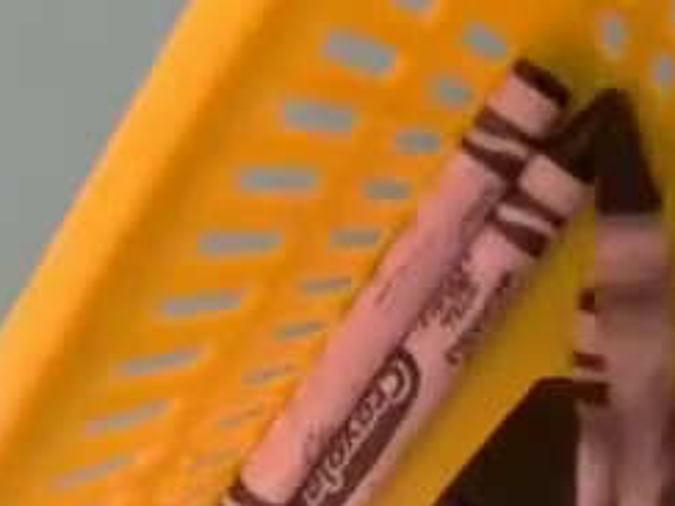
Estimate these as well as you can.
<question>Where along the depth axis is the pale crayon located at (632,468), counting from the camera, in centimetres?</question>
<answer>9.2 cm or so.</answer>
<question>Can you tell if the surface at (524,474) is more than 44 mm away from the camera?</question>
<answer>yep</answer>
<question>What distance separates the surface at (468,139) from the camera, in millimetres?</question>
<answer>Depth: 106 mm.</answer>
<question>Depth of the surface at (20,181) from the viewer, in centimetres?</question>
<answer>Roughly 14.9 cm from the viewpoint.</answer>
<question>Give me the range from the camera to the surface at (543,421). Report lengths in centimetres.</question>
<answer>Estimated at 9.0 cm.</answer>
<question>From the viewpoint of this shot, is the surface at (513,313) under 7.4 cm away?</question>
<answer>nope</answer>
